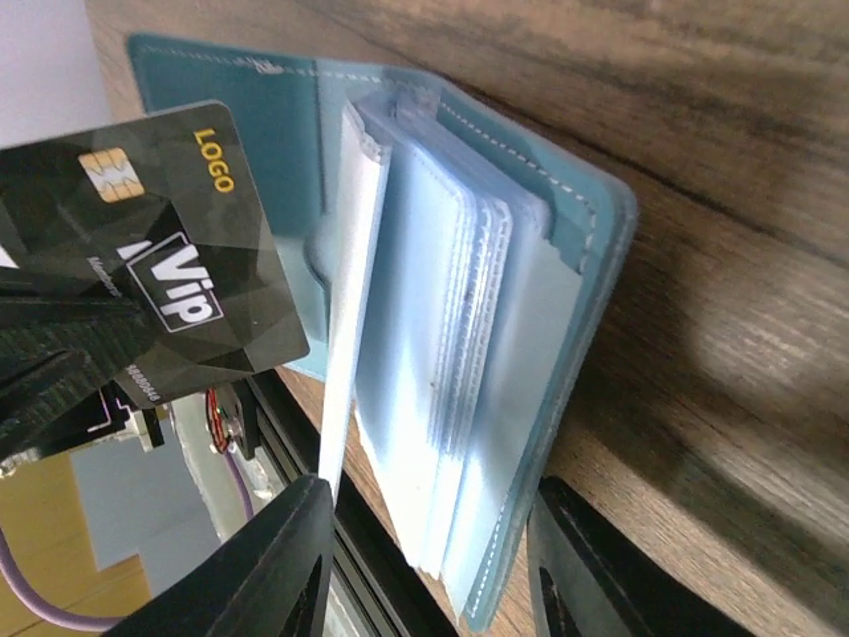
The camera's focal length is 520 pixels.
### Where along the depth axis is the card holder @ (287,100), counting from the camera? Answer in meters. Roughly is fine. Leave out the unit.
0.13

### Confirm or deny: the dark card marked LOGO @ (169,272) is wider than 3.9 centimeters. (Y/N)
N

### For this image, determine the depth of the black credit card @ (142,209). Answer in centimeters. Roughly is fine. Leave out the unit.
11

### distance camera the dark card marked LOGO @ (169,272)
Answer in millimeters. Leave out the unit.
123

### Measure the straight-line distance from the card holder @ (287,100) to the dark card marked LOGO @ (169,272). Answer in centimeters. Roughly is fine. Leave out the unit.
5

